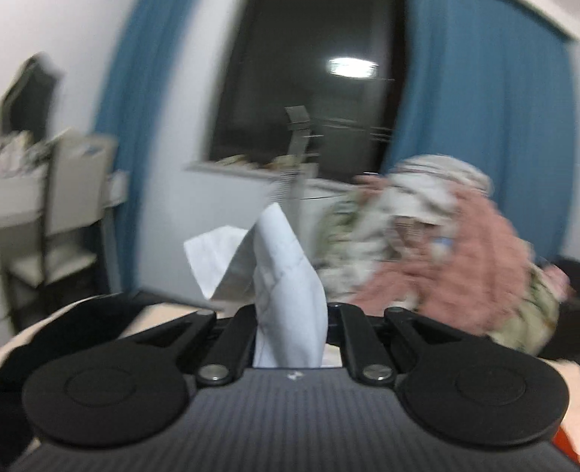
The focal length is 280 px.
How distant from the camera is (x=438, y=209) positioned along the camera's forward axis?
84.0 cm

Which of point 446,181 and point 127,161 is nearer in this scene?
point 446,181

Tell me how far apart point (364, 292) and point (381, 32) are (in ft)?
4.829

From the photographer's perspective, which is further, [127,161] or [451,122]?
[127,161]

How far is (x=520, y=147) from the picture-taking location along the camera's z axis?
112.1 centimetres

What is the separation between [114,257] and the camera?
54.17 inches

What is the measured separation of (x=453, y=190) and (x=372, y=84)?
86.6 centimetres

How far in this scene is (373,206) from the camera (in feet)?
3.186

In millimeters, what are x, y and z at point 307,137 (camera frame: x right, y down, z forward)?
(64, -377, 1020)

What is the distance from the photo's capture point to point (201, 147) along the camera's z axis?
4.628ft

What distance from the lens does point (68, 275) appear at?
0.861m

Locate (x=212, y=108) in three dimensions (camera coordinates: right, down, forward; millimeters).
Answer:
(-430, -694, 1372)

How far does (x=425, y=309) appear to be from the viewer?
0.750 meters

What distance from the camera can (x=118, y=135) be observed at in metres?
1.315

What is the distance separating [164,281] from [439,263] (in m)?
1.440

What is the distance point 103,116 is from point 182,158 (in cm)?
61.3

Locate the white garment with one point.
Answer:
(288, 293)
